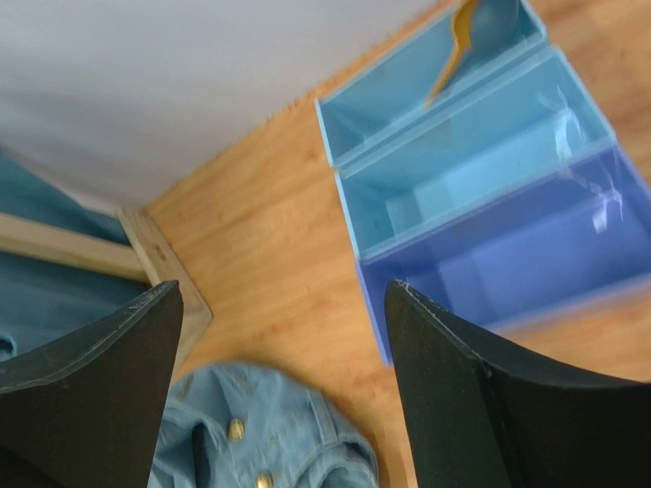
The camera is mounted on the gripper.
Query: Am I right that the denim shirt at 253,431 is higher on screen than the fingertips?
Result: No.
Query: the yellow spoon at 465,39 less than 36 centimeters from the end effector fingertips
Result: Yes.
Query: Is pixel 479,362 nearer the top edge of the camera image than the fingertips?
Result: No.
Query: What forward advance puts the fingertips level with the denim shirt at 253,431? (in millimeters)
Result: Roughly 37 millimeters.
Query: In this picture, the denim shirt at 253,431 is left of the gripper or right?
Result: Left.
